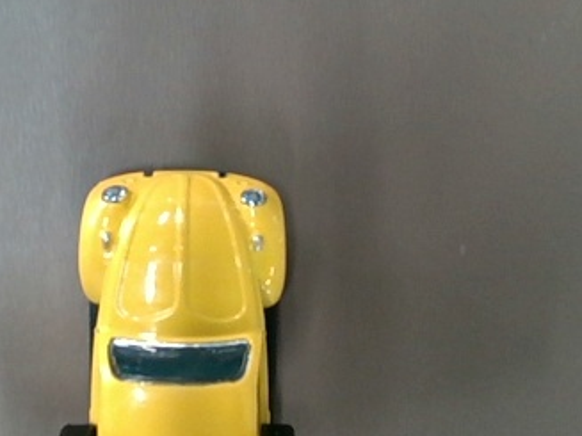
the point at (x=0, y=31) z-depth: 15.7 centimetres.
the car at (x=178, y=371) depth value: 14.1 centimetres.
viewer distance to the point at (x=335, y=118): 17.3 centimetres.
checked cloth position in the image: Not in frame.
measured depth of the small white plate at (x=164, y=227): Not in this picture.
